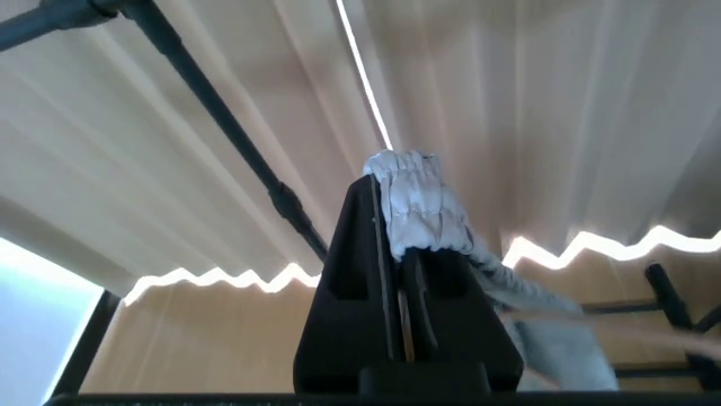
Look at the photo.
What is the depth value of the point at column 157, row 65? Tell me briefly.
About 58 cm.
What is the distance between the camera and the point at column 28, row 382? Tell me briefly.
137 cm from the camera.
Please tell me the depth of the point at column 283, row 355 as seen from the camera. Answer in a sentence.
The camera is 118 cm from the point at column 283, row 355.
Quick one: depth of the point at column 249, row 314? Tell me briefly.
Approximately 129 cm.
